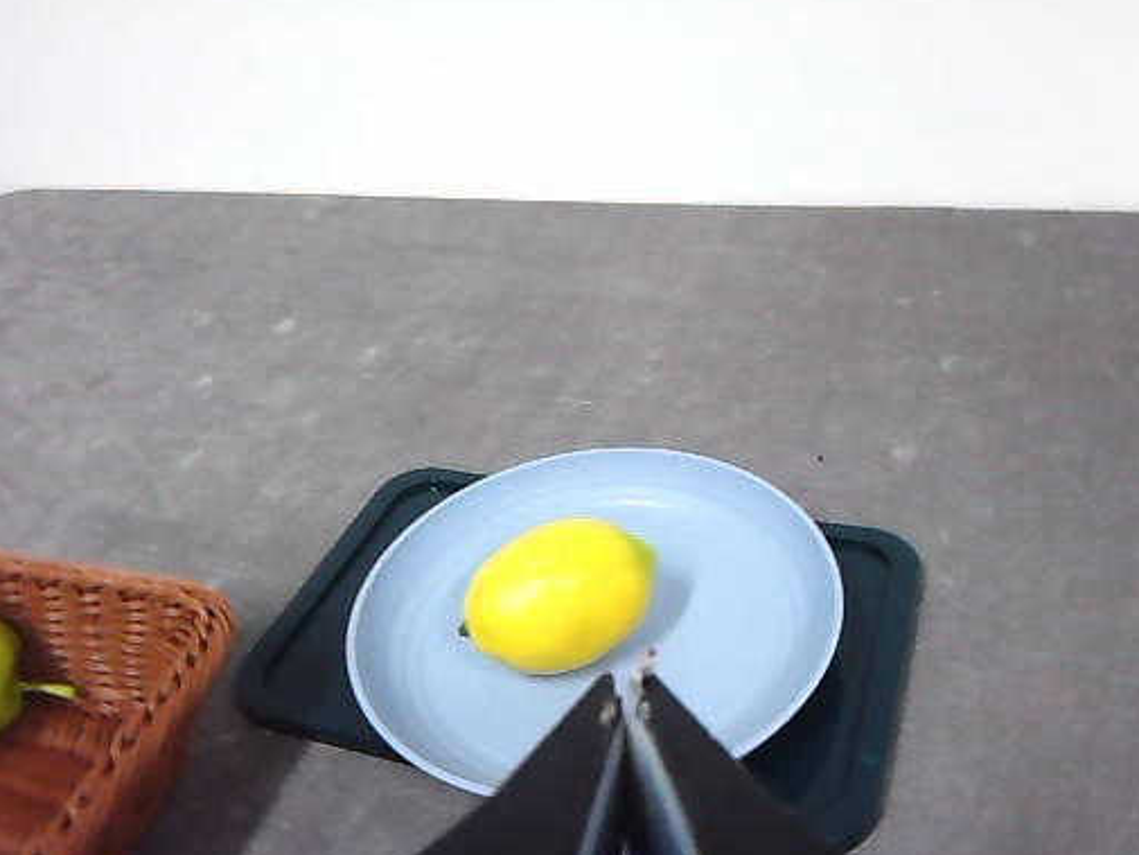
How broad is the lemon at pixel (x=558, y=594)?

~7.0 centimeters

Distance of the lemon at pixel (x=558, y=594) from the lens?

~38.0 centimeters

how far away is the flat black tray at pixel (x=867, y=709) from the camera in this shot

~38.8 centimeters

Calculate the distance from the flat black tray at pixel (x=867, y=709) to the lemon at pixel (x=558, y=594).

~12.6 centimeters

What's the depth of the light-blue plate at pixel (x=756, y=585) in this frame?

~43.3 centimeters

